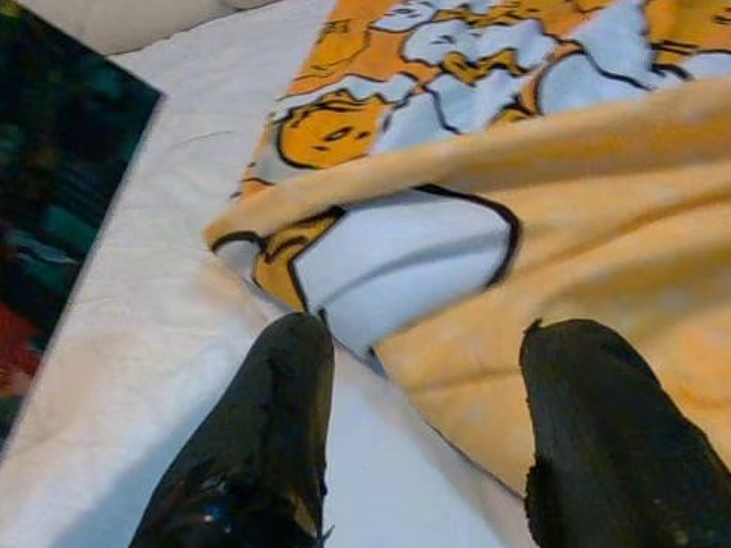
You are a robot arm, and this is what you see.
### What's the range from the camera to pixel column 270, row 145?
0.543 metres

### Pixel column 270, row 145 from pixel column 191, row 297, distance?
0.184 metres

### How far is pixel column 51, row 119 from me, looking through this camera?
0.239 metres

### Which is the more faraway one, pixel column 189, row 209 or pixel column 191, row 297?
Pixel column 189, row 209

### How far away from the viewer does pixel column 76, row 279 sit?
0.257 metres

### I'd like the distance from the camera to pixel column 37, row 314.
0.252 metres

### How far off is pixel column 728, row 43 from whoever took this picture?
0.426 metres

